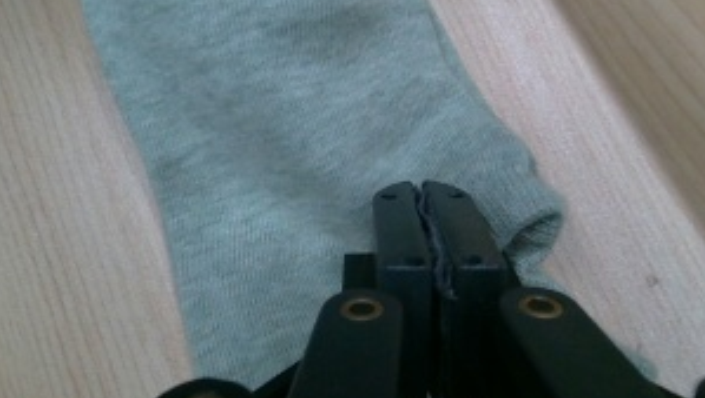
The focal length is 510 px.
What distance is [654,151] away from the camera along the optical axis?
0.372 ft

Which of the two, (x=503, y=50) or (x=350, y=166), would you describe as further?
(x=503, y=50)

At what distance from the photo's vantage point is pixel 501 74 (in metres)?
0.120

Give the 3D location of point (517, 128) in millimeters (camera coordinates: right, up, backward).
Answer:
(38, 16, -117)

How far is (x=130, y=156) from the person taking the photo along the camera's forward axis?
12.3 cm

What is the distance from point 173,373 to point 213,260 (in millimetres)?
32

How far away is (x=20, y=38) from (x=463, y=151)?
0.382 feet

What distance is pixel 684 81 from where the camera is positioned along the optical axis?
11.6 cm

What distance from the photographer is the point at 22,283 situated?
0.120 metres

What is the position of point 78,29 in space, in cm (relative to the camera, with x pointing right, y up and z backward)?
(-7.0, 4.3, -13.2)

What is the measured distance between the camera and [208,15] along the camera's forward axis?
0.363 feet

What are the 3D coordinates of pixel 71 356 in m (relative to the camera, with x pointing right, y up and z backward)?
(-0.062, -0.035, -0.116)

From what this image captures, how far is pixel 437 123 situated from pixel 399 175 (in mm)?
13

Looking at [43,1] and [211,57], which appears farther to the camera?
[43,1]

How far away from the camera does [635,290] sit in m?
0.108

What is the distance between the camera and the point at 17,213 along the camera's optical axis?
123 millimetres

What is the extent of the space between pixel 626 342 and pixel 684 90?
60 millimetres

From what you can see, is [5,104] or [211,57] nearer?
[211,57]

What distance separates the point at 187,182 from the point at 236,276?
0.022 meters

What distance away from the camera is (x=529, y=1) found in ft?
0.404
